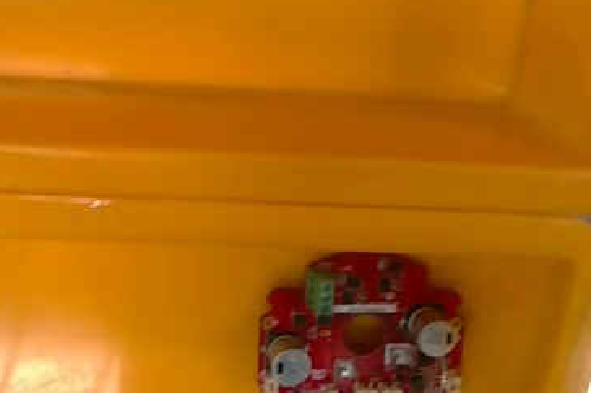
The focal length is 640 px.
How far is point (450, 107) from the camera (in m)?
0.254
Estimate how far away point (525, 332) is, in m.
0.239
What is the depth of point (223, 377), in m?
0.291
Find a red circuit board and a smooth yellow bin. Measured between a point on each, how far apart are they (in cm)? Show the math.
Red circuit board: pixel (353, 336), depth ≈ 28.3 cm
Smooth yellow bin: pixel (151, 336), depth ≈ 28.3 cm
Offset in the image plane ≈ 8.9 cm
Depth offset = 28.3 - 28.3 = 0.0 cm
Distance = √(offset in the image plane² + depth offset²) = √(8.9² + 0.0²) = 8.9 cm
